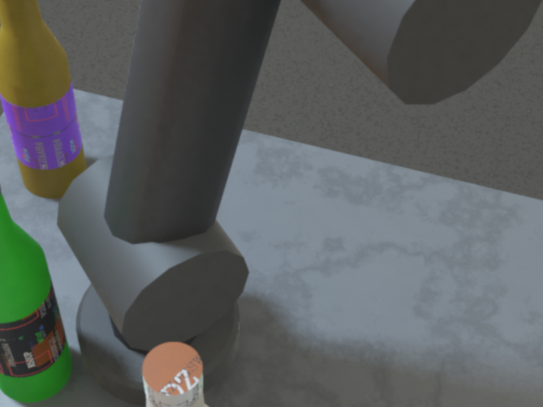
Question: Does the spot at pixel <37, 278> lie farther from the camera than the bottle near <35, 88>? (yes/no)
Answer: No.

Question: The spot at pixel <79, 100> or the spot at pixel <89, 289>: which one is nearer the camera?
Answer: The spot at pixel <89, 289> is closer to the camera.

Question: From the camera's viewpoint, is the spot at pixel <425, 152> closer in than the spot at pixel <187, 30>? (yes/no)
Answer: No.

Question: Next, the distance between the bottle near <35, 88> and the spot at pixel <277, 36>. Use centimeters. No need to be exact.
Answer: It comes to 155 centimetres.

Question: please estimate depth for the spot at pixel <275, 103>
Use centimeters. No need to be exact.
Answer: The spot at pixel <275, 103> sits about 204 centimetres away.

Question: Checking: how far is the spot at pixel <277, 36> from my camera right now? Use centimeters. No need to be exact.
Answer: 219 centimetres from the camera.

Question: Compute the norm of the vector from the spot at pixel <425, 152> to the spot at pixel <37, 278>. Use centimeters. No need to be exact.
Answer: About 148 centimetres, straight-line.

